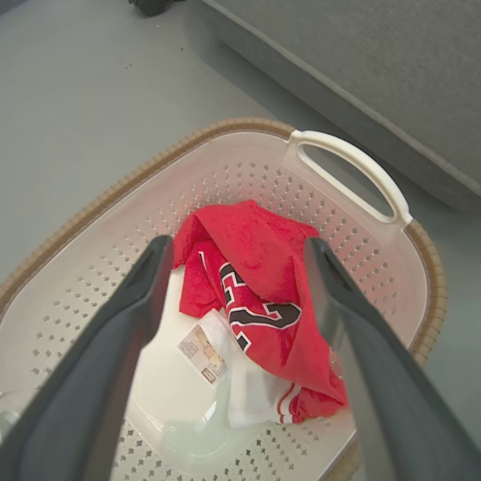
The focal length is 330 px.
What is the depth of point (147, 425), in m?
0.317
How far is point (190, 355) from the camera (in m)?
0.343
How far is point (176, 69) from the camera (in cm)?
50.5
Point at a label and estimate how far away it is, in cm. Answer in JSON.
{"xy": [203, 344], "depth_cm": 34.6}
